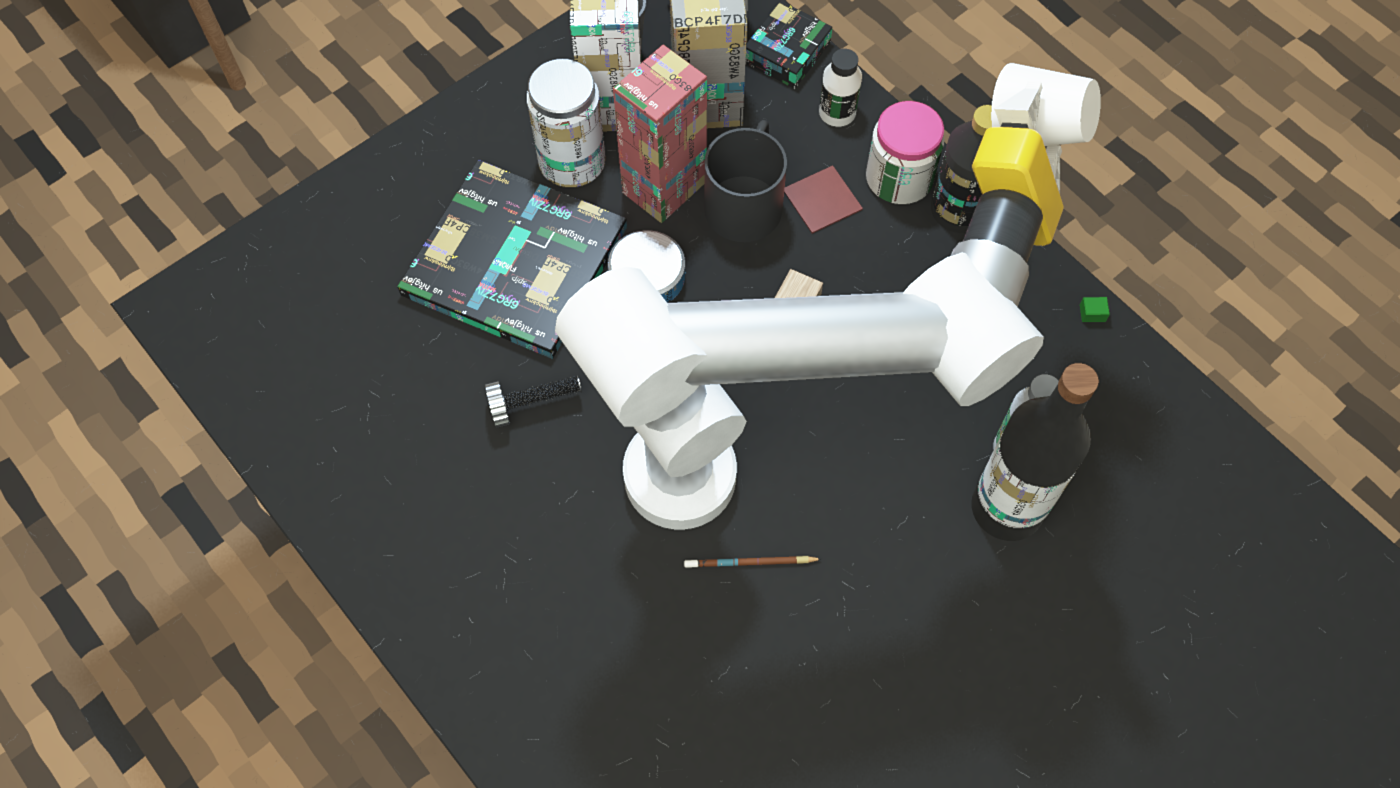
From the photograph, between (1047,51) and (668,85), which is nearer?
(668,85)

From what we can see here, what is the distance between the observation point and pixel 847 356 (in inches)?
44.19

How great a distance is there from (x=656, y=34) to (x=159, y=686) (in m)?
1.160

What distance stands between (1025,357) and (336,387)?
0.743 m

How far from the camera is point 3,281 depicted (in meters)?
2.259

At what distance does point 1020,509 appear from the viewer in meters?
1.331

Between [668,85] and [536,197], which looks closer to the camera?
[668,85]

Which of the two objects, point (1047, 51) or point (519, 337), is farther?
point (1047, 51)

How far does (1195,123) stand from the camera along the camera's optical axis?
2.394m

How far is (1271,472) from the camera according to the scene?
56.80 inches

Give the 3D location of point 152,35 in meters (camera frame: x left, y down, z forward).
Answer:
(0.942, -0.617, 2.363)

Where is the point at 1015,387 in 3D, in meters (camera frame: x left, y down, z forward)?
(-0.341, -0.007, 1.485)

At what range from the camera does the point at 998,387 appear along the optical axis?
1.189 m

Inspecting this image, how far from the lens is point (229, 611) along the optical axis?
6.623 ft

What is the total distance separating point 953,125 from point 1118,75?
32.0cm

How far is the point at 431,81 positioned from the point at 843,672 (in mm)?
1496

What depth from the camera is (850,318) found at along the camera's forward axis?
1121 mm
